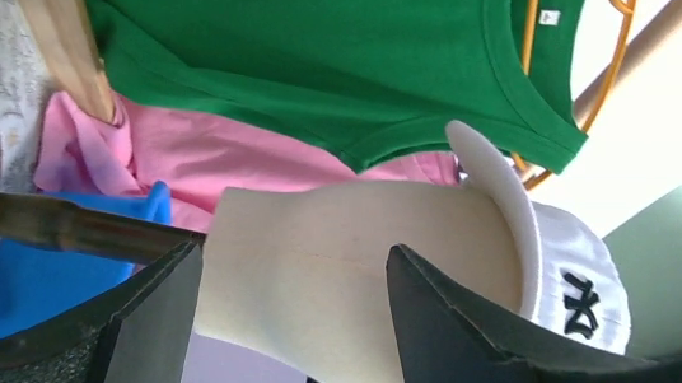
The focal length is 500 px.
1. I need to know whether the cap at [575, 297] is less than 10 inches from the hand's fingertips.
Yes
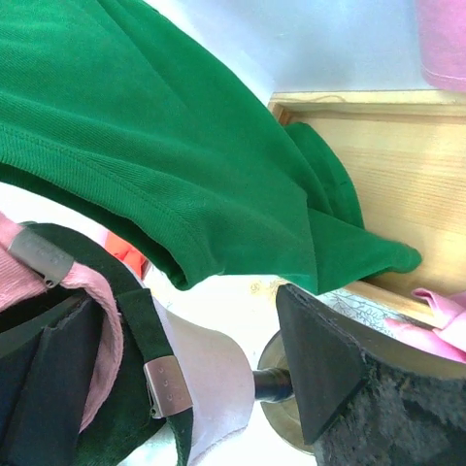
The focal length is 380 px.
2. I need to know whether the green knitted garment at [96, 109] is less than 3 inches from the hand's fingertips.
No
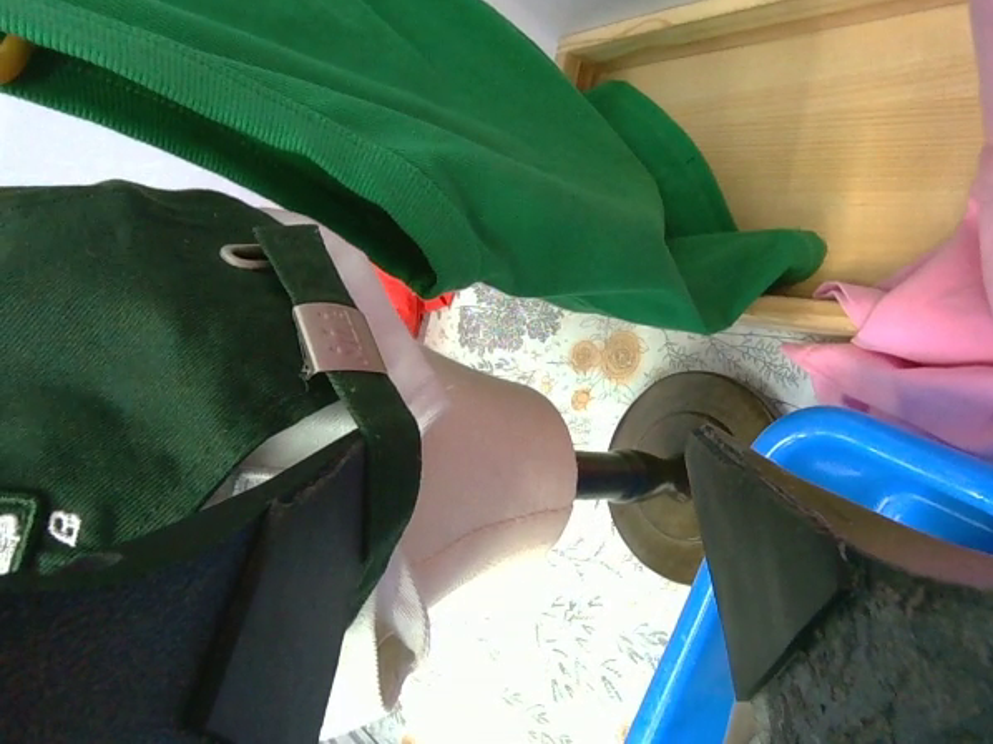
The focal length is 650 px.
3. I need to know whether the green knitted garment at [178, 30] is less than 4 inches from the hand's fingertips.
No
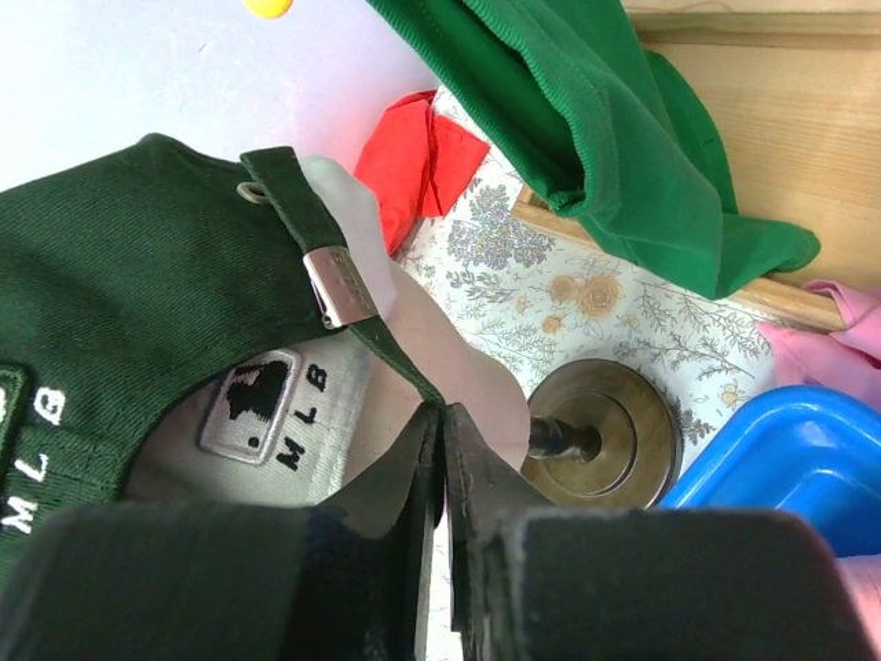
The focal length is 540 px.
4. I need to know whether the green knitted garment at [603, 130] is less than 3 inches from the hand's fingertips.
No
